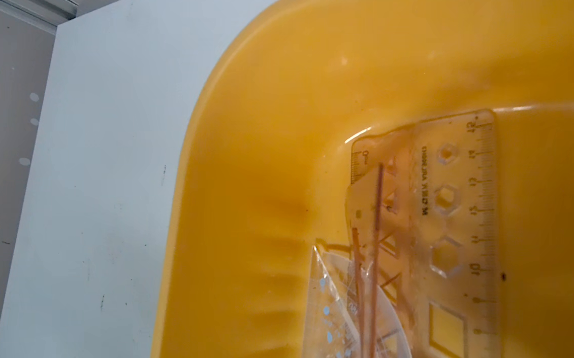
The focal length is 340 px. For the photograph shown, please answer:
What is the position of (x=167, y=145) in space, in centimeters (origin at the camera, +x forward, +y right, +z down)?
(27.6, -8.1, -2.1)

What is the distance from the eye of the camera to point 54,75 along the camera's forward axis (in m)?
0.466

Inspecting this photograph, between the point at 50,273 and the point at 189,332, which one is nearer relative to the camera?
the point at 189,332

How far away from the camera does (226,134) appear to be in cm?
13.2

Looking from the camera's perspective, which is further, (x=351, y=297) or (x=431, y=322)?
(x=351, y=297)

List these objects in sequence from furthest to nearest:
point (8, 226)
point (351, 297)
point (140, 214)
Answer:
1. point (8, 226)
2. point (140, 214)
3. point (351, 297)

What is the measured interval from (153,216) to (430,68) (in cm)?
21.9

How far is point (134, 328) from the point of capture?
0.261 m

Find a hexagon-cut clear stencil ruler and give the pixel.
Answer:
(452, 289)

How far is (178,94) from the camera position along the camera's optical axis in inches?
10.99

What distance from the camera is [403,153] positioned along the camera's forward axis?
0.136 m

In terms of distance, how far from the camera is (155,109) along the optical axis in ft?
0.975

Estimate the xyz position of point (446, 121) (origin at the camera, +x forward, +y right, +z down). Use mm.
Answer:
(127, 62, -21)

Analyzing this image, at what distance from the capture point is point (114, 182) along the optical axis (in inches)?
12.71

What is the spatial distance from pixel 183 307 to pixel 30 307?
361 mm

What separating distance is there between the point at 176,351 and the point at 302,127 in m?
0.091

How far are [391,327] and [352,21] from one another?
0.103 m

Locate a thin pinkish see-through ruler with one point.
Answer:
(372,289)

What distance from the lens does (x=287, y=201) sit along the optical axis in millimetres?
155
